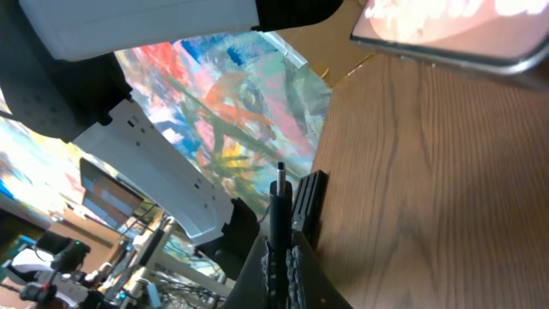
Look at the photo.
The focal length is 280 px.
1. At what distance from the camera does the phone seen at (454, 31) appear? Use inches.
approximately 2.2 inches
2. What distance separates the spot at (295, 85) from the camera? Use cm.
approximately 88.6 centimetres
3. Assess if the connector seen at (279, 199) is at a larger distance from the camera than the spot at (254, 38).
no
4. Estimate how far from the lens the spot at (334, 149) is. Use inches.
approximately 23.3 inches
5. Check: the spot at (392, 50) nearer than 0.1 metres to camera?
yes
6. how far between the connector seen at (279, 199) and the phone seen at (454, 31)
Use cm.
approximately 6.4 centimetres
